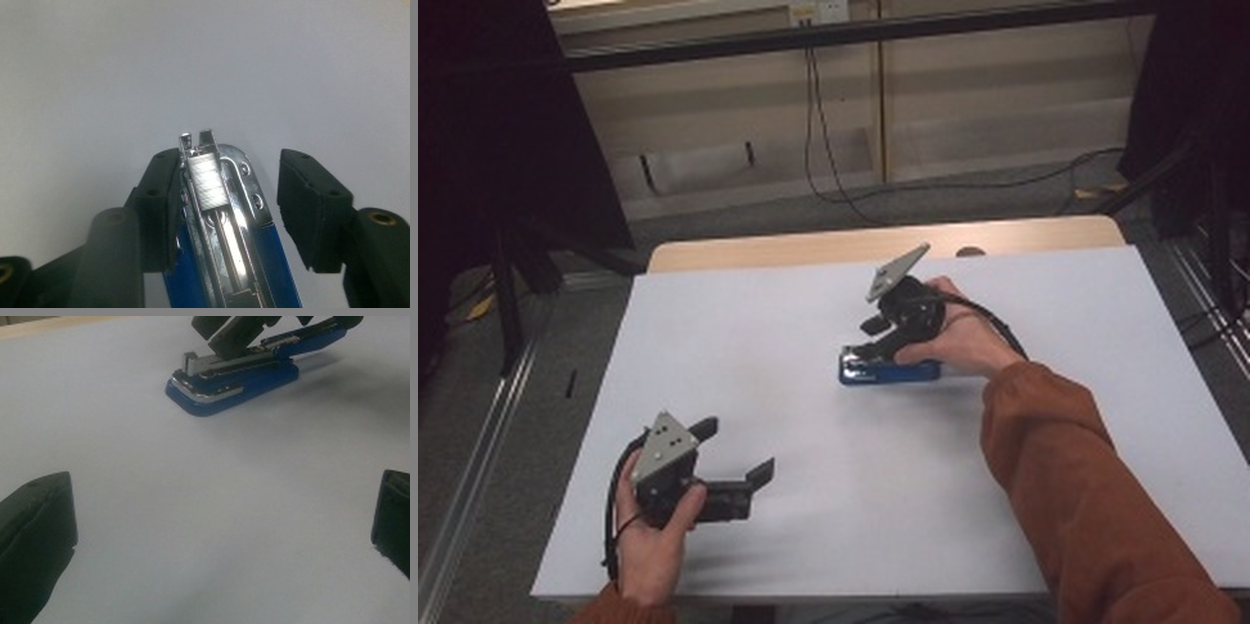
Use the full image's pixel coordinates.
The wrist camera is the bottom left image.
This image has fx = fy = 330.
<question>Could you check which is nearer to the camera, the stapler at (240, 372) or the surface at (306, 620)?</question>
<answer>the surface at (306, 620)</answer>
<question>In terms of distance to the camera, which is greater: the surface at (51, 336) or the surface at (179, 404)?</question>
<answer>the surface at (51, 336)</answer>
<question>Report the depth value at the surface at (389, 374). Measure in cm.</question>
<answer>36.2 cm</answer>
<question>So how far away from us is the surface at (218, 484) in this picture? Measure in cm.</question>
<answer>21.7 cm</answer>
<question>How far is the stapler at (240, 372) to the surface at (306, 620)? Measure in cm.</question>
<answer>20.6 cm</answer>
